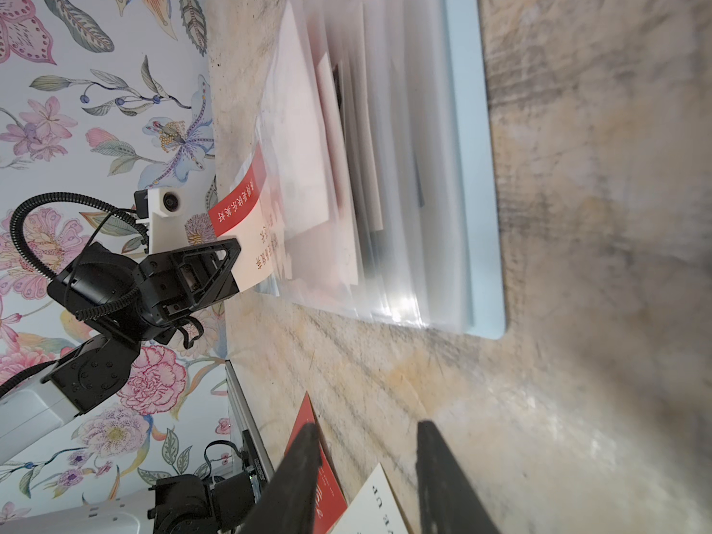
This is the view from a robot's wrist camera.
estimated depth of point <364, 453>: 216 millimeters
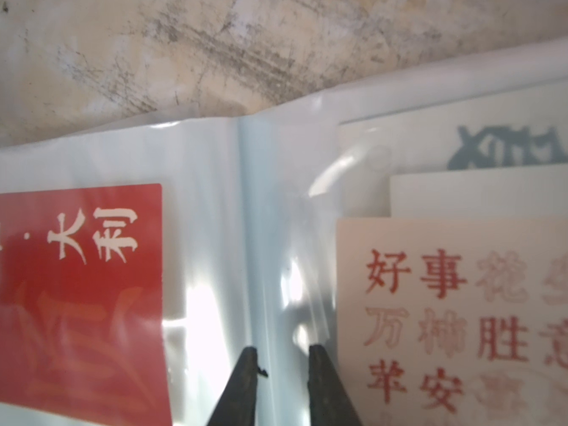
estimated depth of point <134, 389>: 113 millimeters
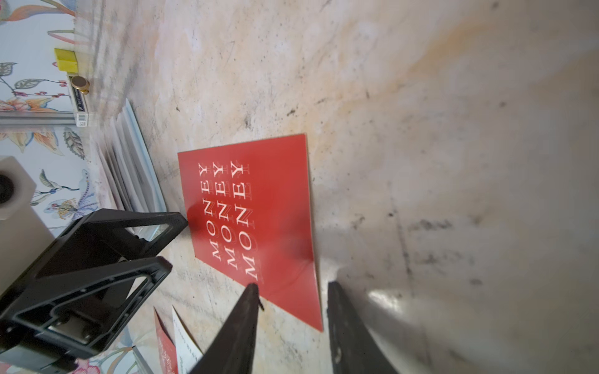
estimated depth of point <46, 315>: 129 millimeters
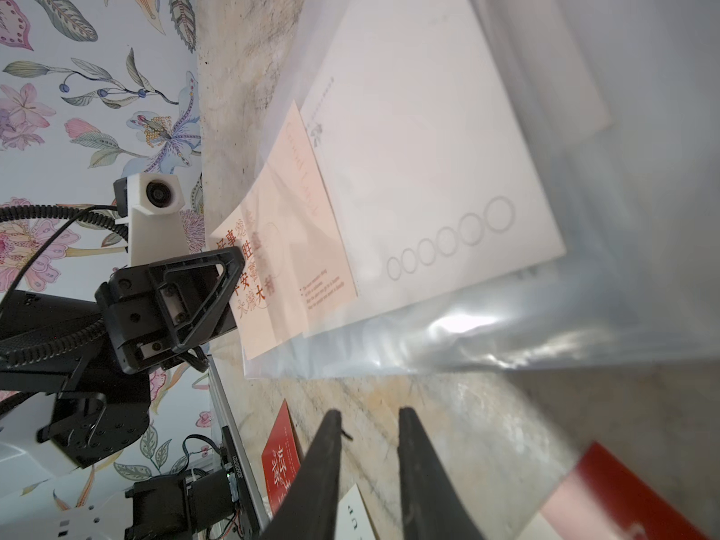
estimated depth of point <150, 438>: 724 millimeters
